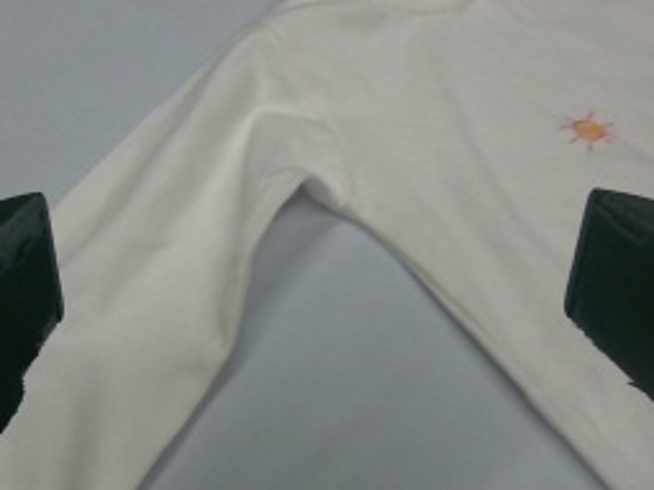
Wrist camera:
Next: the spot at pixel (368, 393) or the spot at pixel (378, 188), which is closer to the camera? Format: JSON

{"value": "spot at pixel (368, 393)"}

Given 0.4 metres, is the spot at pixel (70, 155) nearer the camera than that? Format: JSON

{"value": true}

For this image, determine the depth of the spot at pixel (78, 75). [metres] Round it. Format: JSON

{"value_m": 0.26}

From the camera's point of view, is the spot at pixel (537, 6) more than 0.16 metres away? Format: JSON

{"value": true}

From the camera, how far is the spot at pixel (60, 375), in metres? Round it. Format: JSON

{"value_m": 0.18}

